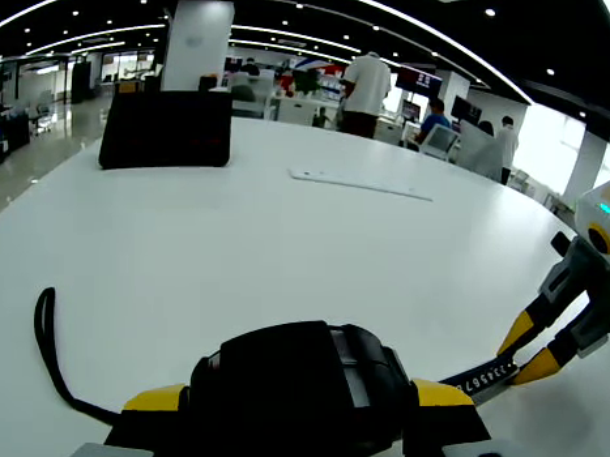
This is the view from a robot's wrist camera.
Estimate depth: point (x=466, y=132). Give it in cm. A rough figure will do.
131 centimetres

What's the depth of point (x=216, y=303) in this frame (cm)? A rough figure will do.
19 centimetres

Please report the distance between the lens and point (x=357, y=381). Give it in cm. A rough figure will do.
7 centimetres

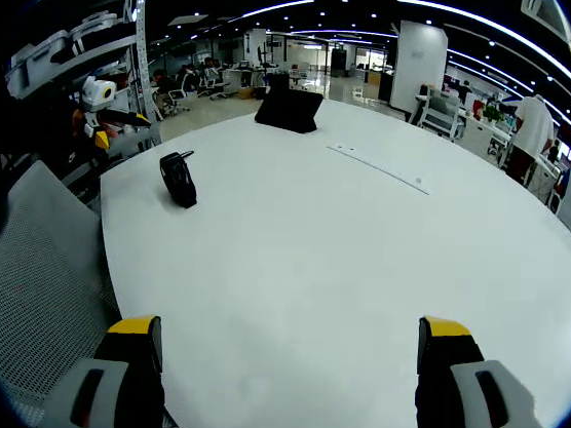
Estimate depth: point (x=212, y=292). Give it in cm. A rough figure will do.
25 centimetres

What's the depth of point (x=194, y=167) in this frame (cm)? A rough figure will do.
49 centimetres

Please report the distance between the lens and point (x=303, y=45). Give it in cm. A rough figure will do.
505 centimetres

